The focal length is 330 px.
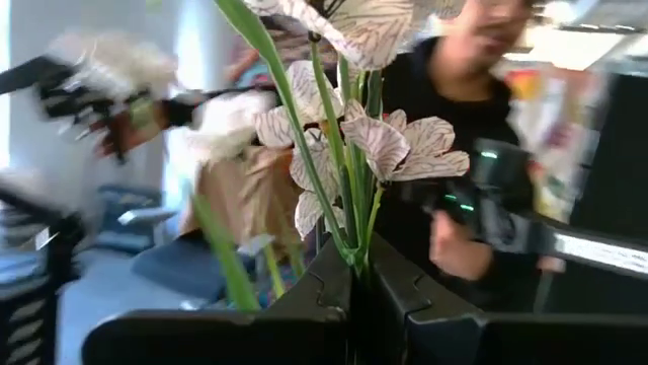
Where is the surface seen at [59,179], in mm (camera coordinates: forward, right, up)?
(2929, -2419, 53)

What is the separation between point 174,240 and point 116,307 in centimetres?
72.2

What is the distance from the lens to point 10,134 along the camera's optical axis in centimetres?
263.4

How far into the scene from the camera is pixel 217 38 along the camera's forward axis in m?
3.028

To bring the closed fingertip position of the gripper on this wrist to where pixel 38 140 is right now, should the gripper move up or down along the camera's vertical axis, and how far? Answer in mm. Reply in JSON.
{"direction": "up", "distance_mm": 408}

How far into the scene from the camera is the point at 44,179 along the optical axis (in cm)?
284.5

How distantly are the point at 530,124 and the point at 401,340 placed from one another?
71.37 inches

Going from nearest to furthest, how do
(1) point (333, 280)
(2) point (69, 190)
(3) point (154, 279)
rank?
(1) point (333, 280) < (3) point (154, 279) < (2) point (69, 190)

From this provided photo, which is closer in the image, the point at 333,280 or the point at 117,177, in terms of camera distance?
the point at 333,280

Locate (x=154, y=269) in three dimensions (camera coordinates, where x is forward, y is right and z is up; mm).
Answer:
(1483, -786, -379)

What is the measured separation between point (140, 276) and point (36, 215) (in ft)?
3.094

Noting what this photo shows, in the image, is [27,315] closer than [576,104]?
Yes

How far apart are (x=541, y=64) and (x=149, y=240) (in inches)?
115.64

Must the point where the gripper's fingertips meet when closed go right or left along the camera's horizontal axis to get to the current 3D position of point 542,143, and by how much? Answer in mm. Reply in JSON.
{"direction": "right", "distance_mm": 1024}

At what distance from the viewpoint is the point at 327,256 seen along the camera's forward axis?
0.081 m

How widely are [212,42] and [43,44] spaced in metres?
1.321

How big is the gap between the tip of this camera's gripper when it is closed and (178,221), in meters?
1.904

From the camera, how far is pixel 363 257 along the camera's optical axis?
0.277ft

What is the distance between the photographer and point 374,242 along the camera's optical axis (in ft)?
0.297

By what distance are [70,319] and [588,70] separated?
298.3 cm

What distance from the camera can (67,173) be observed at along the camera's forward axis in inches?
116.87

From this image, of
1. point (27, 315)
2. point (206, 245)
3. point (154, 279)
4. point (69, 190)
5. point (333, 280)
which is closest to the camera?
point (333, 280)

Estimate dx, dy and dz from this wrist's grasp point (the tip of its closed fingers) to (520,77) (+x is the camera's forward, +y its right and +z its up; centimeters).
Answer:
(144.3, 91.6, 53.6)

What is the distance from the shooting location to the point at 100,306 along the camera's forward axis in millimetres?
2002

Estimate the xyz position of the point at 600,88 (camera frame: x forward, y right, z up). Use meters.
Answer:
(1.498, 1.265, 0.448)

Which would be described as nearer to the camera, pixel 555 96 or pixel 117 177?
pixel 555 96

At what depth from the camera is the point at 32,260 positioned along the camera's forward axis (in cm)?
70.9
